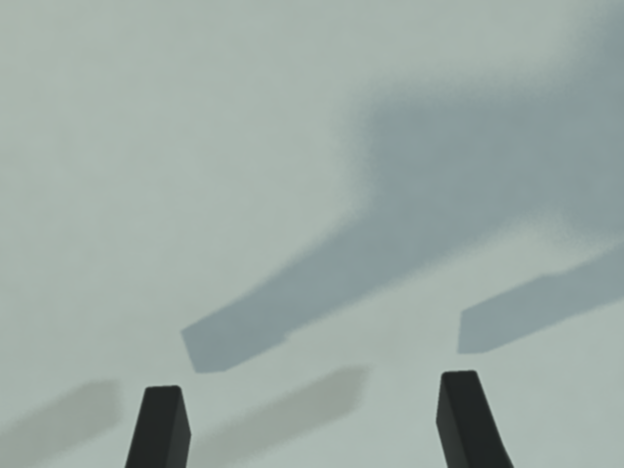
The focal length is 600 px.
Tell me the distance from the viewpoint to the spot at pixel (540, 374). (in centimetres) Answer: approx. 10.9 centimetres
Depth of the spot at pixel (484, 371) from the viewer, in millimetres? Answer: approx. 108 millimetres
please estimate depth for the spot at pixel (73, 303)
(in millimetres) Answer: approx. 90 millimetres
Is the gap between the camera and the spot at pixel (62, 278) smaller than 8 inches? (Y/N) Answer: Y
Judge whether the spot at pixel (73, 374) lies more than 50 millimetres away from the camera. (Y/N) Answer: Y
